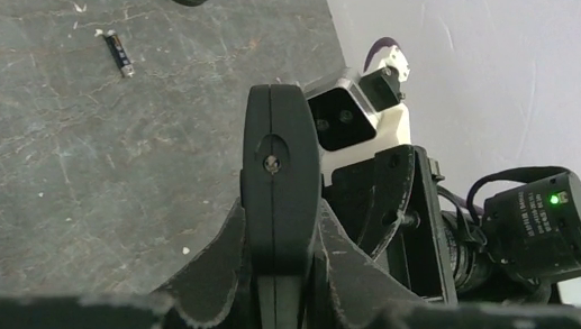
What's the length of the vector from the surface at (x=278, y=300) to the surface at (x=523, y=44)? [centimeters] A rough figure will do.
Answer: 76 centimeters
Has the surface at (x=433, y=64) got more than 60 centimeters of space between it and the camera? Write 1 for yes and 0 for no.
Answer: 1
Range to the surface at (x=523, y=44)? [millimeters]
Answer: About 737 millimeters.
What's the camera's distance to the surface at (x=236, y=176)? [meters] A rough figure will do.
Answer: 0.51 meters, roughly.
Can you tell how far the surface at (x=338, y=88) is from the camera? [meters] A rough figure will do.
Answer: I'd estimate 0.28 meters.
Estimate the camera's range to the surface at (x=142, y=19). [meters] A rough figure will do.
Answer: Its depth is about 0.46 meters.
